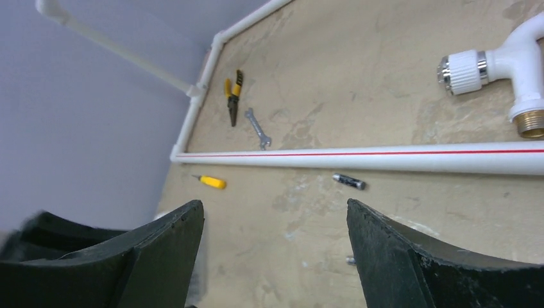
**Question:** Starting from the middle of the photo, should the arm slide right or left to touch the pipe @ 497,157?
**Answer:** right

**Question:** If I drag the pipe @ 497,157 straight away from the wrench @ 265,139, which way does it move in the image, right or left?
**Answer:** right

